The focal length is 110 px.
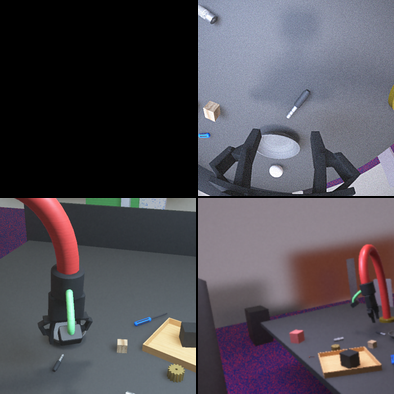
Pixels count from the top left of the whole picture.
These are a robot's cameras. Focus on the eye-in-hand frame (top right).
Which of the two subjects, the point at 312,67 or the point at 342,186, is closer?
the point at 342,186

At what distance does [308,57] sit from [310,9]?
0.067 metres

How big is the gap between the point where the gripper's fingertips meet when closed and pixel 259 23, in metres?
0.141

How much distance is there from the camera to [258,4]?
0.320ft

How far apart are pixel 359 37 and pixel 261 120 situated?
0.222 meters

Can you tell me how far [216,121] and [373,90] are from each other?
346 mm

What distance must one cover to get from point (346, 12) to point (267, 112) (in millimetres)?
205

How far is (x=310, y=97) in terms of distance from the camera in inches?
6.92

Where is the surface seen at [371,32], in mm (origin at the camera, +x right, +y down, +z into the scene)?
(116, -99, 116)

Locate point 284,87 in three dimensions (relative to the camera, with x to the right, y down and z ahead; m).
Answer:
(-0.017, -0.016, 0.165)

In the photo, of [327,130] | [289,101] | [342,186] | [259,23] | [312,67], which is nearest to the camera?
[342,186]

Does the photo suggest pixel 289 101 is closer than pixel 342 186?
No

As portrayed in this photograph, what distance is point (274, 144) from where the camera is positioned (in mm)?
240

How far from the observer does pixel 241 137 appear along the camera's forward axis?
236mm

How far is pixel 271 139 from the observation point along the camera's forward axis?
9.05 inches

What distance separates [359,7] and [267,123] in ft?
0.834

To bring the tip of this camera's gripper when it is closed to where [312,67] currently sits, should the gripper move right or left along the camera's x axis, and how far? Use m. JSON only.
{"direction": "right", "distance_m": 0.034}

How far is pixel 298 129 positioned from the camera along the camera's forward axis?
217 millimetres

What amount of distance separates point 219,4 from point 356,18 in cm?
19.9

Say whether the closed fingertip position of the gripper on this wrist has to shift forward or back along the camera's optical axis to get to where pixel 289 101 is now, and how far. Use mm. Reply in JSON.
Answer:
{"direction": "forward", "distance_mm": 67}

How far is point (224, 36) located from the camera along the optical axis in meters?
0.116

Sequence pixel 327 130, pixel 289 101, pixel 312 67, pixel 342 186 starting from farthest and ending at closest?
pixel 327 130
pixel 289 101
pixel 312 67
pixel 342 186

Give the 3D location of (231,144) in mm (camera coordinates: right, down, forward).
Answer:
(-187, 136, 257)

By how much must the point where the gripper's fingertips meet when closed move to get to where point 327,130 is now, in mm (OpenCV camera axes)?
(80, 30, 110)

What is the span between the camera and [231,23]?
107 millimetres

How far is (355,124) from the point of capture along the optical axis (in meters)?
0.219
